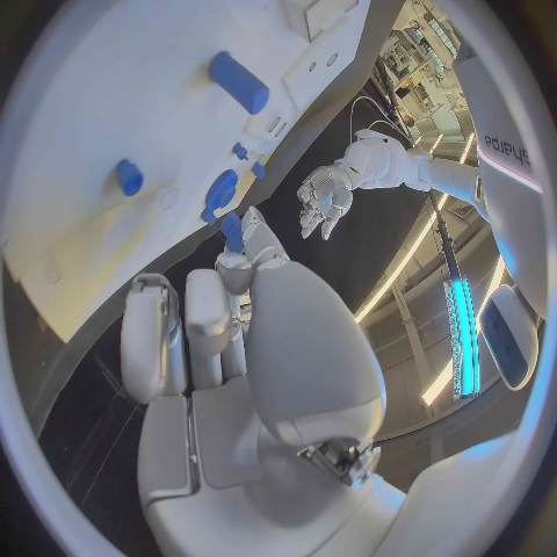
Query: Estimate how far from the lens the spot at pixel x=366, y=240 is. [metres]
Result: Around 1.165 metres.
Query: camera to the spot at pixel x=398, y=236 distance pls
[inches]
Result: About 45.4 inches.
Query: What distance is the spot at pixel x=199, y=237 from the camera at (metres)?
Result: It's 0.298 metres away.
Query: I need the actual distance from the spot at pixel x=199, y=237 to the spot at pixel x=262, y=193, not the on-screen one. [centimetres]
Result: About 35.1 centimetres, straight-line.
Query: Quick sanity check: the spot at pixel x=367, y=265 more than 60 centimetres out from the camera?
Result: yes
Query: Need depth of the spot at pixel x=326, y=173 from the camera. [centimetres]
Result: 27.5 centimetres, roughly.
